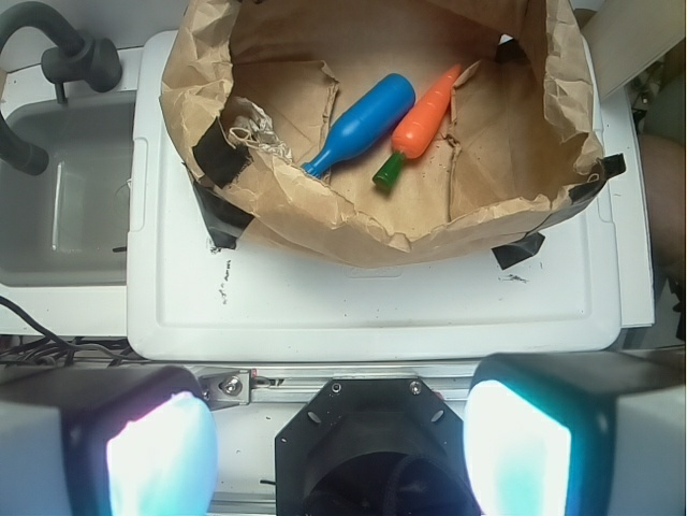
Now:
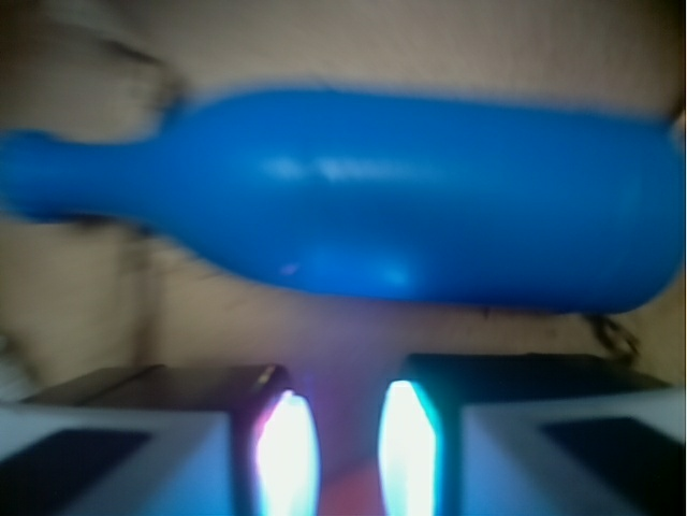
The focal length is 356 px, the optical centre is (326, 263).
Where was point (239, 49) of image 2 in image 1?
[352, 80]
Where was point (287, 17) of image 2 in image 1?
[364, 73]
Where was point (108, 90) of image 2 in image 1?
[322, 89]
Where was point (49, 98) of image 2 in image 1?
[305, 90]
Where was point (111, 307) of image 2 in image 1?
[320, 141]
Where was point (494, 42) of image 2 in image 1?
[413, 77]
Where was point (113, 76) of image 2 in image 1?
[323, 85]
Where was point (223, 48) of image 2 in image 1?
[349, 80]
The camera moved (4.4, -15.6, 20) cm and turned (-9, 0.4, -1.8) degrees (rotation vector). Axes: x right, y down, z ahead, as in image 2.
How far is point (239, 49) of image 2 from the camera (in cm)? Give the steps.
Same point in image 1: (352, 80)
Lens distortion: small
Corrected for the turn = (352, 80) rotated by (9, -0.4, 1.8) degrees = (359, 4)
Disparity in x = 359 − 239 = 120 px
Pixels from centre = 359 − 326 = 33 px
Depth = (focal length × move right − pixels from centre × move ahead) / disparity = (356 × 4.4 − 33 × 20) / 120 = (1566.4 − 660) / 120 = 906.4 / 120 = 7.6 cm
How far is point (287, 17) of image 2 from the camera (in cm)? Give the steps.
Same point in image 1: (364, 73)
Lens distortion: too large to triangulate
Depth by eye ≈ 6.8 cm
